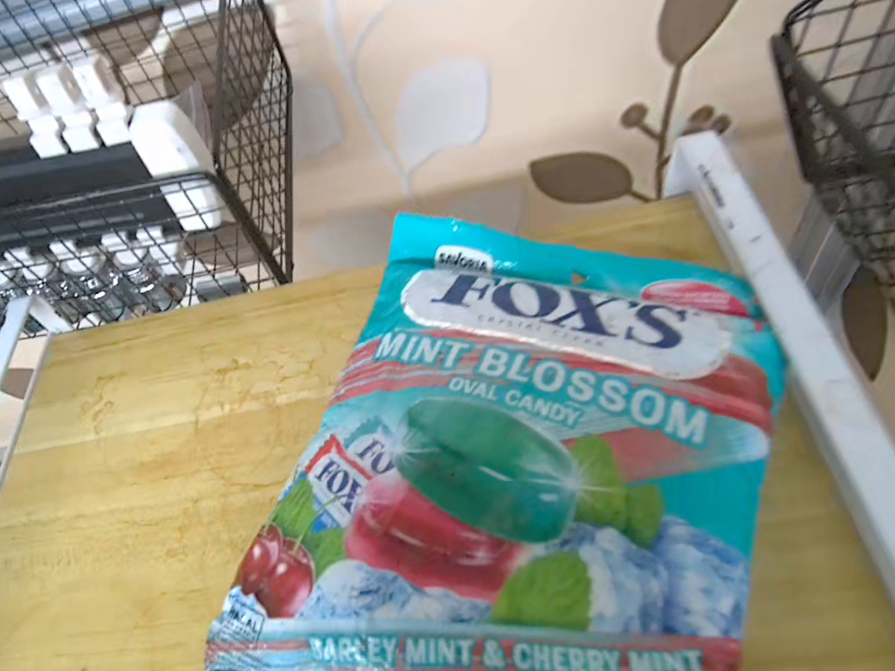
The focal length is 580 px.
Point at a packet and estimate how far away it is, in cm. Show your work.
Location: (495, 561)
Opposite edges: (284, 490), (743, 619)
Size in the image = √((743 − 284)² + (619 − 490)²) = 477 px
Actual size ≈ 11.7 cm
Depth = focal length × actual size ÷ size in the image = 580 × 11.7 ÷ 477 = 14.2 cm
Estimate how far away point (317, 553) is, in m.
0.151
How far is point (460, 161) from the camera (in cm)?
42.8
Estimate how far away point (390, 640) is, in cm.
13.5
